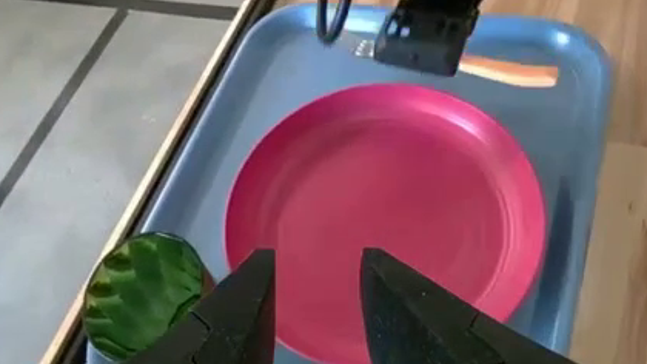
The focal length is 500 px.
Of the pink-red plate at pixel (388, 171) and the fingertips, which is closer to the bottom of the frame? The fingertips are closer to the bottom edge than the pink-red plate at pixel (388, 171).
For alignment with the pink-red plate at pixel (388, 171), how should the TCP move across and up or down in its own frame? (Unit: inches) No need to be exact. Shift 3 in right and 3 in down.
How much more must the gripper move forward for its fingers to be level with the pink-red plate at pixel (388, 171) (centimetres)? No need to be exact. Looks like 32 cm.
